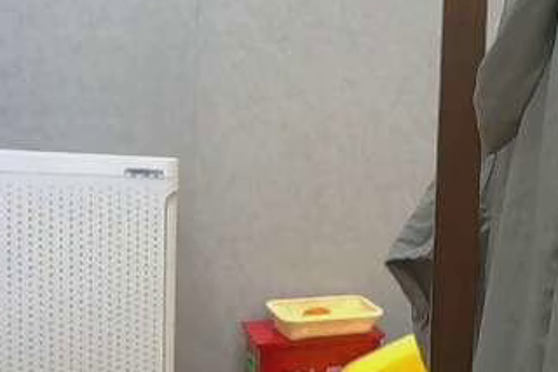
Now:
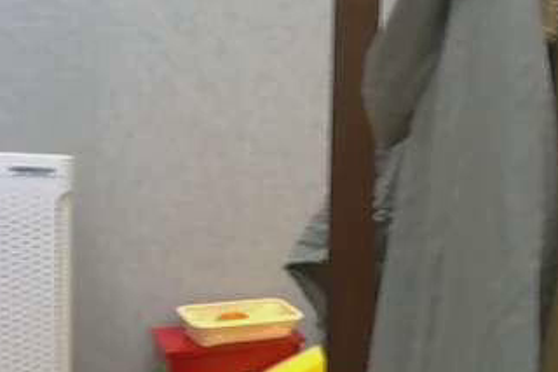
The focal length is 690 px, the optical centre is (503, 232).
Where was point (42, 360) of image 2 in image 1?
[151, 348]
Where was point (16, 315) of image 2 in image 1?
[129, 305]
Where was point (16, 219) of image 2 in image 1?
[130, 217]
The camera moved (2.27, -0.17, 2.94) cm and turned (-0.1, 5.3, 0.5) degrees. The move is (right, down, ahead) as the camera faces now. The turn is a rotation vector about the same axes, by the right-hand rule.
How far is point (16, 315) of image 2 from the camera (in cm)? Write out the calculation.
In image 1: (129, 305)
Lens distortion: too large to triangulate
Depth by eye ≈ 99.3 cm
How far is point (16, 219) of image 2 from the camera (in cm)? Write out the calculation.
In image 1: (130, 217)
Lens distortion: too large to triangulate
Depth by eye ≈ 98.2 cm
